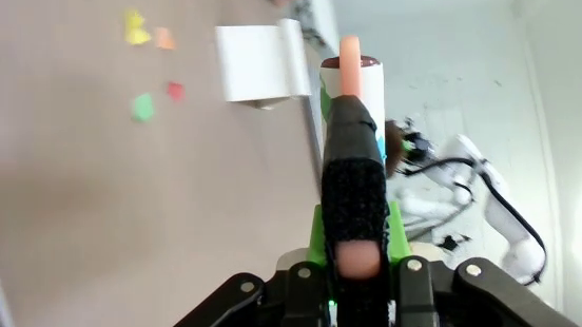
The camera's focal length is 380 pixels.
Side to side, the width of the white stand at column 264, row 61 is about 11.3 centimetres.
